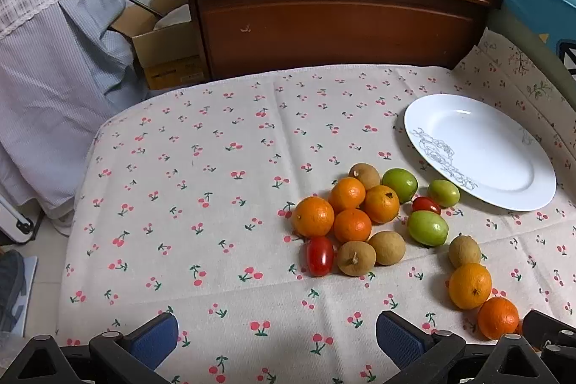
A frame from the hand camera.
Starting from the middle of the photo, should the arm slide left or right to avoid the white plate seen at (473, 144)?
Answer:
Left
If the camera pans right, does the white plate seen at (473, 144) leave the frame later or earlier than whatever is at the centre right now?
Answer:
Later
